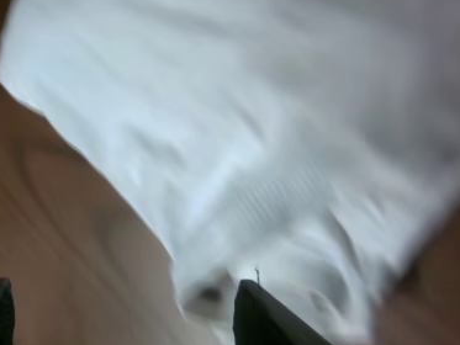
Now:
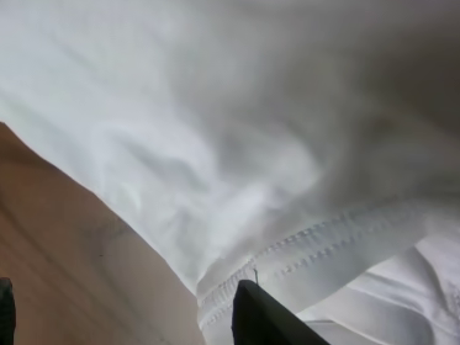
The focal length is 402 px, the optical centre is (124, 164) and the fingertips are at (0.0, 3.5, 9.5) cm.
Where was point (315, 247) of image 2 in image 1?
[260, 213]
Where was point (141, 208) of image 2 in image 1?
[139, 185]
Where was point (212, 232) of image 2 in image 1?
[190, 204]
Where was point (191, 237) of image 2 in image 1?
[174, 209]
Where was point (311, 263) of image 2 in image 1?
[256, 226]
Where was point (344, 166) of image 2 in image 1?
[282, 151]
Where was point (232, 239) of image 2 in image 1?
[203, 210]
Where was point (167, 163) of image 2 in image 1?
[160, 146]
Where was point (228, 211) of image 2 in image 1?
[202, 186]
